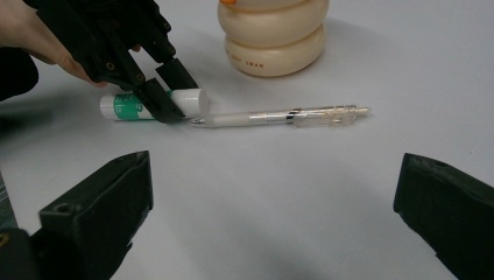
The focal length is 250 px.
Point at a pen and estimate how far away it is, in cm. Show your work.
Position in the image: (333, 114)
Edges: (191, 125), (367, 113)
Size in pixels = √((367 - 191)² + (125 - 113)²) = 176 px
Real size ≈ 14.4 cm
Distance = focal length · real size / size in pixels = 250 · 14.4 / 176 = 20.5 cm
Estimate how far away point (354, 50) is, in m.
0.255
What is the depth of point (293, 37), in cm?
21.2
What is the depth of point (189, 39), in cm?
32.2
